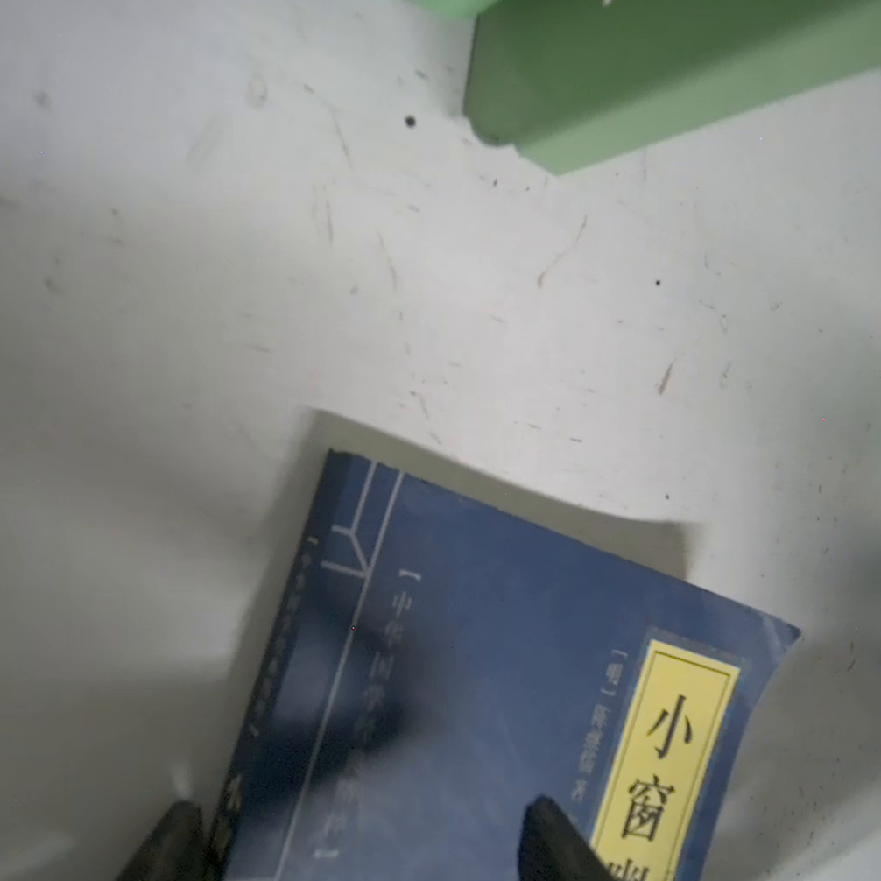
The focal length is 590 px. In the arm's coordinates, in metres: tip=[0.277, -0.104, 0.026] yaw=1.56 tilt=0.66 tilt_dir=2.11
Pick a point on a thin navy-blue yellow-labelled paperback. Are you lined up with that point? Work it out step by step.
Thin navy-blue yellow-labelled paperback: pixel (478, 669)
Spot straight below the gripper: (334, 808)
Offset right in the image ~ 0.029 m
Offset up in the image ~ 0.017 m
Image right, in the arm's axes = (cos(yaw), sin(yaw)) = (cos(1.56), sin(1.56)) = (0.011, 1.000)
Image up, in the arm's axes = (-sin(yaw), cos(yaw)) = (-1.000, 0.011)
Move = offset right * image right + offset up * image up = 0.029 * (0.011, 1.000) + 0.017 * (-1.000, 0.011) = (-0.017, 0.029) m
Goal = tip + move = (0.277, -0.104) + (-0.017, 0.029) = (0.260, -0.075) m
Length of the move = sqrt((-0.017)**2 + 0.029**2) = 0.034 m
Lined up (within 0.02 m)? 0.034 >= 0.02, so no
